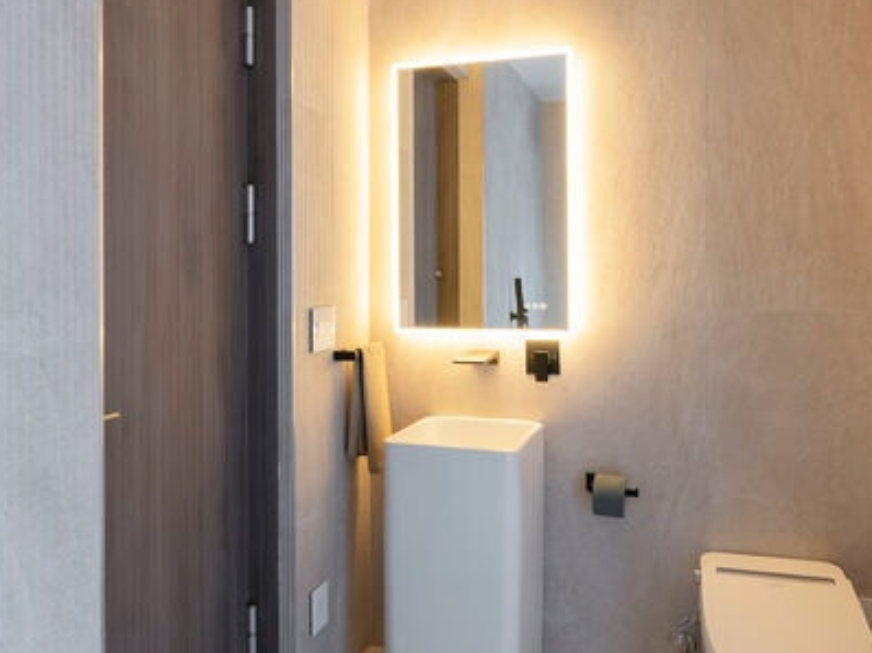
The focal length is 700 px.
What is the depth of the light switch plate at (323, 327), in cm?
201.2
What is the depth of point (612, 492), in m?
2.047
